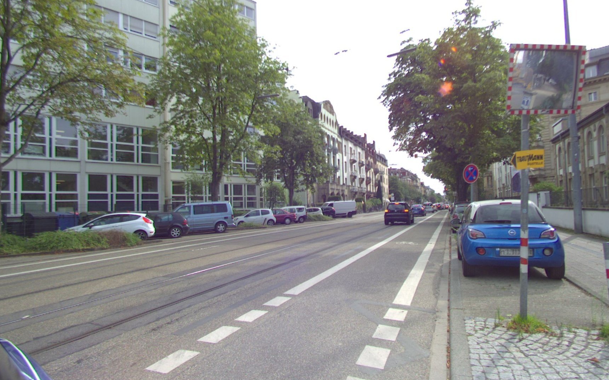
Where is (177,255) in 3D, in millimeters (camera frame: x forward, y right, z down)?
(14453, -5176, 2593)

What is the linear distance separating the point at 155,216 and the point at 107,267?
17.6 m

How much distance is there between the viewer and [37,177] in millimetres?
23720

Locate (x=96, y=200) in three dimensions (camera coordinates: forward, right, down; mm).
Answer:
(25903, -15058, 717)

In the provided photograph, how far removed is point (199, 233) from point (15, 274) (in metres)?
11.0

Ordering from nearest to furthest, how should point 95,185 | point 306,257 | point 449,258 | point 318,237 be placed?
point 449,258, point 306,257, point 318,237, point 95,185

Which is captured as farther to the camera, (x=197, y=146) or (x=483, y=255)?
(x=197, y=146)

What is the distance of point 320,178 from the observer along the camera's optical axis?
39430 mm

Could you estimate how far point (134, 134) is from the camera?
2785 cm

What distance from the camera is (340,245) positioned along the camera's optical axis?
15556 millimetres

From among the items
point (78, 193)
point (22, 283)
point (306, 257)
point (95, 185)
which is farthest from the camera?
point (95, 185)

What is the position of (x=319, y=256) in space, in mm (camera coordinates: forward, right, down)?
(12103, 516, 2227)

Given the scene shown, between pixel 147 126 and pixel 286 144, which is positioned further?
pixel 286 144

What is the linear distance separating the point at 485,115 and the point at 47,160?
27.3 m

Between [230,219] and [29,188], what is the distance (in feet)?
56.5

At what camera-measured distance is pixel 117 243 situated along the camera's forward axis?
48.6ft

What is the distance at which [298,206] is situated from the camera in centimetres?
4859

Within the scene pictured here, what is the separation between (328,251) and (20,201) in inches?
851

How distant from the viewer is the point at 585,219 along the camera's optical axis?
532 inches

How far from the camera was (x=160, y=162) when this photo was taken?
29016 millimetres

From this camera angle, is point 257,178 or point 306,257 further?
point 257,178

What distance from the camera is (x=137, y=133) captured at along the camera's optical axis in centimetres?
2793

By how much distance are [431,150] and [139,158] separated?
28.0 m
